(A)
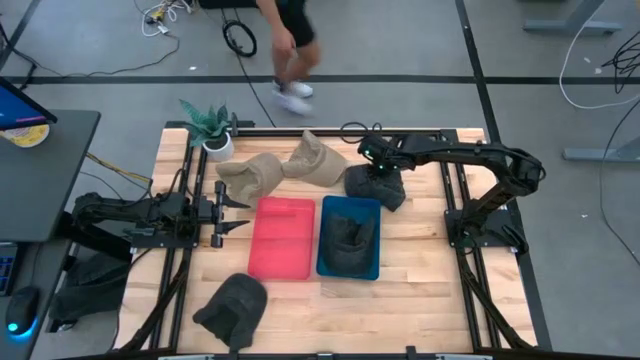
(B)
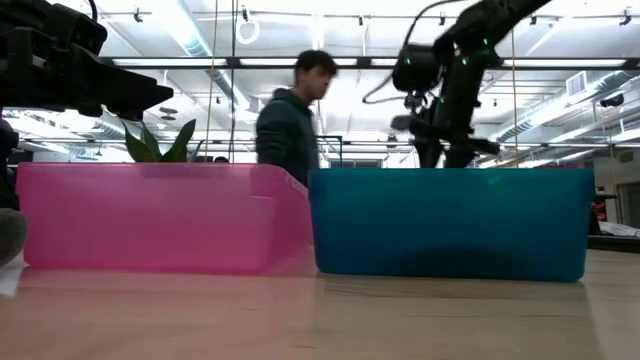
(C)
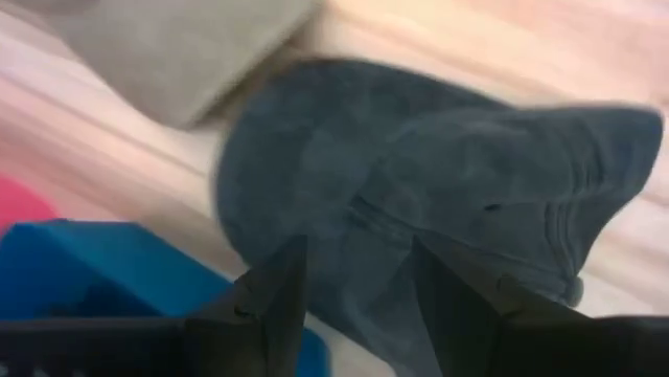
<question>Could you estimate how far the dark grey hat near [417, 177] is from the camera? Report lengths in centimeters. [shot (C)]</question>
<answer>15.9 cm</answer>
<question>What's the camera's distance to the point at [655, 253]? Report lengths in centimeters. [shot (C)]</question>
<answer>19.6 cm</answer>
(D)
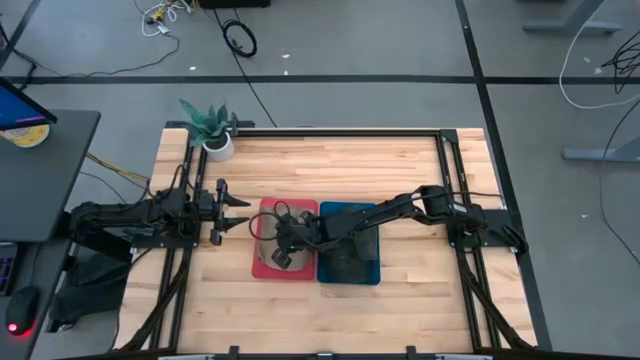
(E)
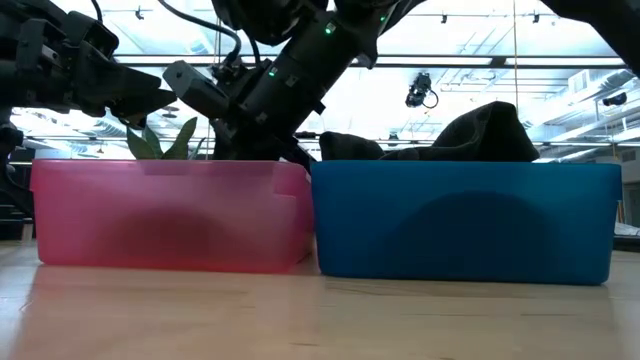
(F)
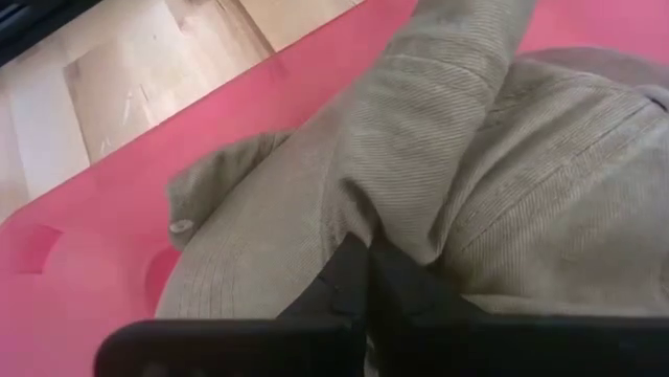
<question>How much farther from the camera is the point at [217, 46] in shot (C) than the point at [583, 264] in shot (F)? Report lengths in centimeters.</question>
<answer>8.7 cm</answer>
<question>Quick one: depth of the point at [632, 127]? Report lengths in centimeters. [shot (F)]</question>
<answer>8.5 cm</answer>
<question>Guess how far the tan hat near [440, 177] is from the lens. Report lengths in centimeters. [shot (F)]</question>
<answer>9.2 cm</answer>
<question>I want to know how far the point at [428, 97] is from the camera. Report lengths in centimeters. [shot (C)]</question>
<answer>18.3 cm</answer>
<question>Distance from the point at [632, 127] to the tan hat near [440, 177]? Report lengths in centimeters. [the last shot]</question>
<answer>4.9 cm</answer>
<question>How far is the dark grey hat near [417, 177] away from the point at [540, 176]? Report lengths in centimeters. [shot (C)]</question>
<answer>5.8 cm</answer>
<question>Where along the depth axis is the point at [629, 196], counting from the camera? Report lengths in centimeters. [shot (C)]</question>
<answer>18.6 cm</answer>
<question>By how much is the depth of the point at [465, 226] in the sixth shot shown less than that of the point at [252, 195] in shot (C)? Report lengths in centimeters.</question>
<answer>8.7 cm</answer>
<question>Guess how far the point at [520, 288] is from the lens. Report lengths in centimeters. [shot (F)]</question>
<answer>8.4 cm</answer>
